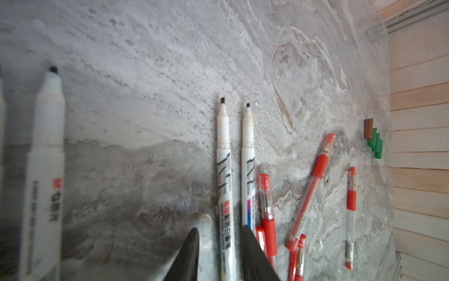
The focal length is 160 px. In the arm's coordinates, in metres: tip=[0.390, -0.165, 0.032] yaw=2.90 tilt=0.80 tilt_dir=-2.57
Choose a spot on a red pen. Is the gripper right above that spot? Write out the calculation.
Red pen: at (269, 225)
Going straight down, the gripper lands at: (209, 225)
Gap right in the picture: about 0.053 m
Gap up in the picture: about -0.010 m
Picture right, in the arm's axes = (cos(yaw), sin(yaw)) = (cos(2.90), sin(2.90)) = (-0.971, 0.239)
Picture up, in the arm's axes = (-sin(yaw), cos(yaw)) = (-0.239, -0.971)
Move = gap right * picture right + gap up * picture up = 0.053 * (-0.971, 0.239) + (-0.010) * (-0.239, -0.971) = (-0.049, 0.022) m
Target = tip + move = (0.390, -0.165) + (-0.049, 0.022) = (0.341, -0.143) m
Length of the move = sqrt((-0.049)^2 + 0.022^2) = 0.054 m
Lined up (within 0.02 m)? 0.054 >= 0.02, so no
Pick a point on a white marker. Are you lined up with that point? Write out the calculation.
White marker: at (44, 182)
Going straight down, the gripper lands at: (209, 225)
Gap right in the picture: about -0.077 m
Gap up in the picture: about 0.035 m
Picture right, in the arm's axes = (cos(yaw), sin(yaw)) = (cos(2.90), sin(2.90)) = (-0.971, 0.239)
Picture up, in the arm's axes = (-sin(yaw), cos(yaw)) = (-0.239, -0.971)
Move = gap right * picture right + gap up * picture up = -0.077 * (-0.971, 0.239) + 0.035 * (-0.239, -0.971) = (0.066, -0.052) m
Target = tip + move = (0.390, -0.165) + (0.066, -0.052) = (0.456, -0.217) m
Length of the move = sqrt(0.066^2 + (-0.052)^2) = 0.084 m
Lined up (within 0.02 m)? 0.084 >= 0.02, so no
